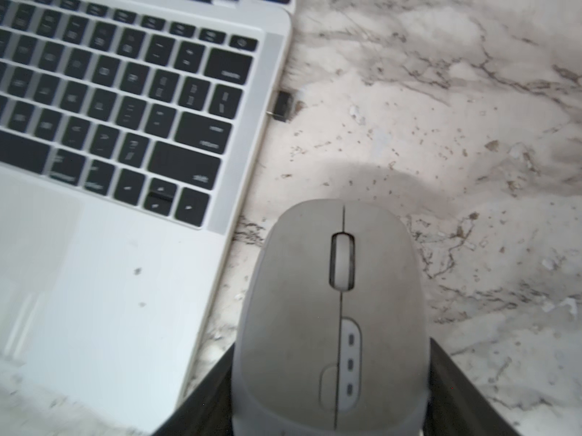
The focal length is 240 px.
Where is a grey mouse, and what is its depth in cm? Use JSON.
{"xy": [330, 364], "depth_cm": 6.3}
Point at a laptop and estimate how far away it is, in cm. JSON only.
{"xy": [124, 93], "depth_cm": 13.8}
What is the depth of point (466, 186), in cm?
12.4
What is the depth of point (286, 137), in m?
0.135
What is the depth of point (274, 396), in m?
0.060
